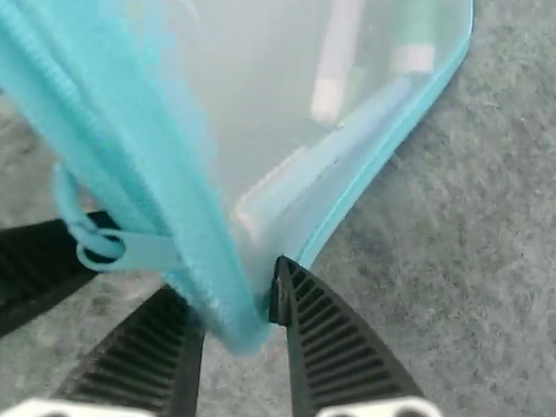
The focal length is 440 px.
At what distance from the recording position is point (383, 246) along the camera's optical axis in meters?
0.212

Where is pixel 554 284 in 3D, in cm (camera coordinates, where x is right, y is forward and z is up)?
(13.8, 22.0, -3.8)

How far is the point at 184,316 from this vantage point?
0.108 metres

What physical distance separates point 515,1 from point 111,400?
272mm

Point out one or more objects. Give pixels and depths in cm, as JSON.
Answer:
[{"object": "white pen", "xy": [343, 59], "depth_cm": 20.9}]

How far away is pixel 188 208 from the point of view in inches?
3.96

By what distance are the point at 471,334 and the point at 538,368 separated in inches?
1.50

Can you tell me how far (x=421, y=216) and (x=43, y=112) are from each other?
18.0cm

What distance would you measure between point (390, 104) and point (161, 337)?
0.155 meters

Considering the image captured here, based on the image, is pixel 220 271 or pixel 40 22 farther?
pixel 220 271

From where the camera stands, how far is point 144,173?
0.292ft

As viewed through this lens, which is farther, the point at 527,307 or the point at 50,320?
the point at 527,307

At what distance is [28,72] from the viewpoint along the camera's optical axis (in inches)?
2.83

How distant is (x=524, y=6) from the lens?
0.240 m

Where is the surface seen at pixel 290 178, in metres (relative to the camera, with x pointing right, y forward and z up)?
(0.005, 0.187, 0.013)

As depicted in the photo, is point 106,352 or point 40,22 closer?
point 40,22

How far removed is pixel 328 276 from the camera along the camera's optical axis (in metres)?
0.207

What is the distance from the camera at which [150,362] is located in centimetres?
9.2
